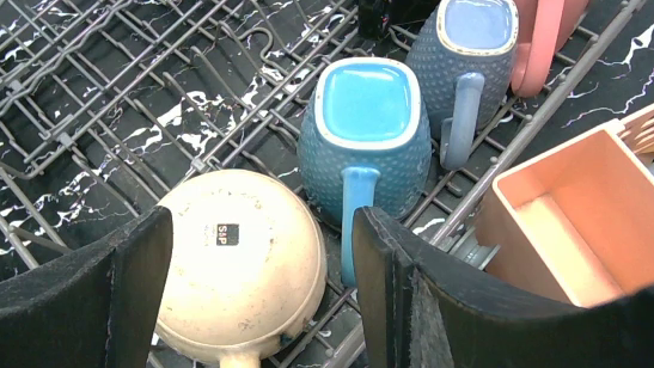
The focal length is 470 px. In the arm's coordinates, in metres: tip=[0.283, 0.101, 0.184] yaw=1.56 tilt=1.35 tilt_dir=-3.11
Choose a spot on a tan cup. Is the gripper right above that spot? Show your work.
Tan cup: pixel (248, 265)
Where the gripper would land: (297, 273)
Gap right in the picture ≈ -0.020 m
Gap up in the picture ≈ 0.001 m
Picture right, in the arm's axes = (cos(yaw), sin(yaw)) = (cos(1.56), sin(1.56)) = (0.011, 1.000)
Picture up, in the arm's axes = (-sin(yaw), cos(yaw)) = (-1.000, 0.011)
Move = gap right × picture right + gap up × picture up = -0.020 × (0.011, 1.000) + 0.001 × (-1.000, 0.011) = (-0.001, -0.020) m
Goal = tip + move = (0.283, 0.101) + (-0.001, -0.020) = (0.282, 0.081) m
Length of the move = √((-0.001)² + (-0.020)²) = 0.02002 m
Lined up (within 0.02 m)? 0.02002 ≥ 0.02, so no
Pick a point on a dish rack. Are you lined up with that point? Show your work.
Dish rack: pixel (128, 43)
Where the gripper would land: (297, 273)
Gap right in the picture ≈ -0.160 m
Gap up in the picture ≈ 0.232 m
Picture right, in the arm's axes = (cos(yaw), sin(yaw)) = (cos(1.56), sin(1.56)) = (0.011, 1.000)
Picture up, in the arm's axes = (-sin(yaw), cos(yaw)) = (-1.000, 0.011)
Move = gap right × picture right + gap up × picture up = -0.160 × (0.011, 1.000) + 0.232 × (-1.000, 0.011) = (-0.234, -0.157) m
Goal = tip + move = (0.283, 0.101) + (-0.234, -0.157) = (0.049, -0.056) m
Length of the move = √((-0.234)² + (-0.157)²) = 0.282 m
Lined up (within 0.02 m)? 0.282 ≥ 0.02, so no
